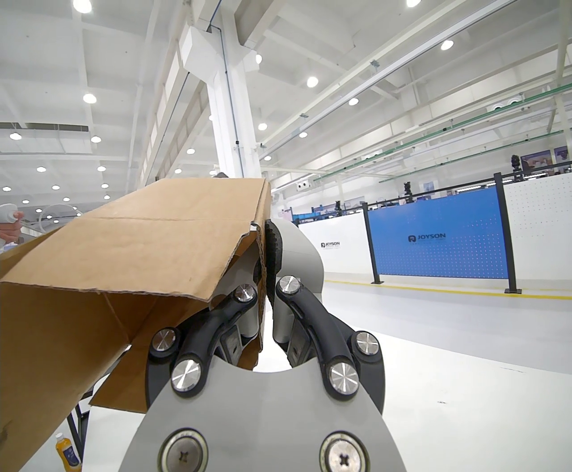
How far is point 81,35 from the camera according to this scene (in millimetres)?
2401

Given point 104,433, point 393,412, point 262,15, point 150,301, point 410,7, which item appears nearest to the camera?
point 150,301

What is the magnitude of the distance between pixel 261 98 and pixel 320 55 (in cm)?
122.1

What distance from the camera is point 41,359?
0.278 feet

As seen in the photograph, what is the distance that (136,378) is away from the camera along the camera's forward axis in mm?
105

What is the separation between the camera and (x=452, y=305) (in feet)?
6.478

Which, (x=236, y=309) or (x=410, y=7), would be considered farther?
(x=410, y=7)

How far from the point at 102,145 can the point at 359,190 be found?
588.9cm

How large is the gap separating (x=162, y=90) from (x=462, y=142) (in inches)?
222.23

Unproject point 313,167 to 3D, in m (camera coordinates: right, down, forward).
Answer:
(1.134, -1.715, 5.794)

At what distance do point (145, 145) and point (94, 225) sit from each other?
5687 millimetres

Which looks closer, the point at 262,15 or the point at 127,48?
the point at 262,15

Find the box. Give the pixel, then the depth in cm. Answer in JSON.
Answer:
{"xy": [147, 251], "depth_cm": 7.9}

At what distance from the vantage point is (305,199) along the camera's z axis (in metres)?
5.820

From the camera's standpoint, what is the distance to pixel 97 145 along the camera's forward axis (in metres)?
4.382

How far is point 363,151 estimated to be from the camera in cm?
517.9

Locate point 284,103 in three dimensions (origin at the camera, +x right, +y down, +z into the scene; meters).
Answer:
(0.256, -2.526, 4.192)

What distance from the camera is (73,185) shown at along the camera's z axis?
17.771 ft
